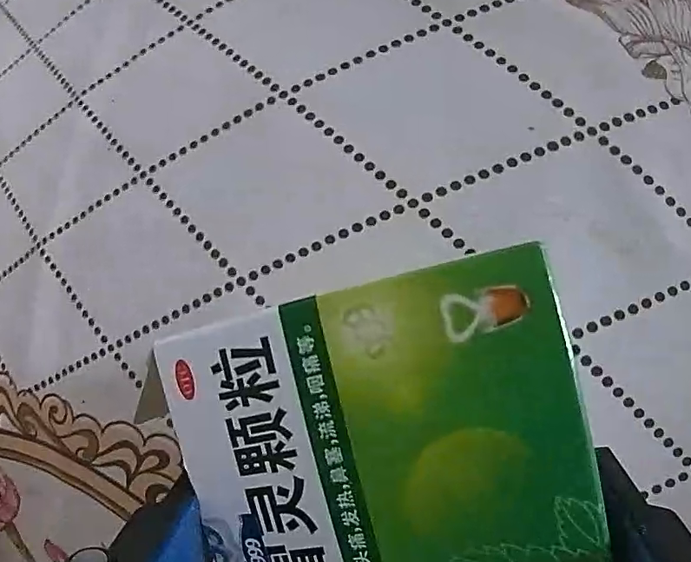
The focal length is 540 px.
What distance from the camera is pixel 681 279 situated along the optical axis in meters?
0.147

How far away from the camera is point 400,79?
0.177 m

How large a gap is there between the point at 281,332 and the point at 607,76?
0.143 metres

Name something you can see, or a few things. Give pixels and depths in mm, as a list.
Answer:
- medicine box (400, 505): 86 mm

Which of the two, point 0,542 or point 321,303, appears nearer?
point 321,303

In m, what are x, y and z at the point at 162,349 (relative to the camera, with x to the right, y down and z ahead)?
(-0.036, 0.013, 0.100)

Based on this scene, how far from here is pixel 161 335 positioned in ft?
0.634

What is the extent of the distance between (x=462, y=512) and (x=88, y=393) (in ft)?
0.569

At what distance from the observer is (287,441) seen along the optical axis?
0.092 metres

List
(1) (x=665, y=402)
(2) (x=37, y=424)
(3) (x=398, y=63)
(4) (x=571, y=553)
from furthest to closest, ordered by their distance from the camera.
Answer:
1. (2) (x=37, y=424)
2. (3) (x=398, y=63)
3. (1) (x=665, y=402)
4. (4) (x=571, y=553)

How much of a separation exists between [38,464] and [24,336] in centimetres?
5.8

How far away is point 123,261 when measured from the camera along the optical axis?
20.1 centimetres

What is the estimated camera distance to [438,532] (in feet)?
0.274

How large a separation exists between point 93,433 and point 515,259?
0.614 feet

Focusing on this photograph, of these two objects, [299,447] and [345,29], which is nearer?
[299,447]

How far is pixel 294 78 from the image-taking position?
0.617 ft

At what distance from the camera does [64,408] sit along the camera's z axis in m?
0.205

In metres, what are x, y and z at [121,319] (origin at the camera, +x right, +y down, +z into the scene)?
(-0.089, 0.014, 0.199)
